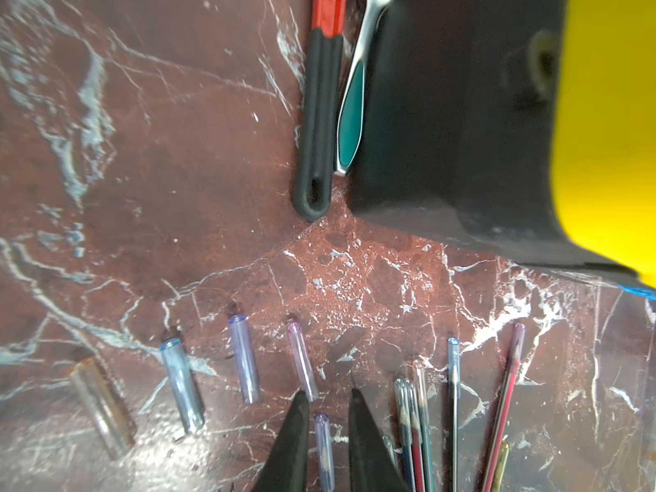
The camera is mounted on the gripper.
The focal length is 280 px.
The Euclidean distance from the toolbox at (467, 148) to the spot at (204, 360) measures 16.0 centimeters.
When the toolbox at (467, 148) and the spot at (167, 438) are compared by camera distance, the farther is the spot at (167, 438).
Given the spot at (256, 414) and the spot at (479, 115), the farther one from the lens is the spot at (256, 414).
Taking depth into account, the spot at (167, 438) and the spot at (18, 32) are 19.2 centimeters apart.
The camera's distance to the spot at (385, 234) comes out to 21.1 centimeters.
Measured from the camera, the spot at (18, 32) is 11.9 centimeters away.
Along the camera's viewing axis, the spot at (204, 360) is 15.6 centimeters out.
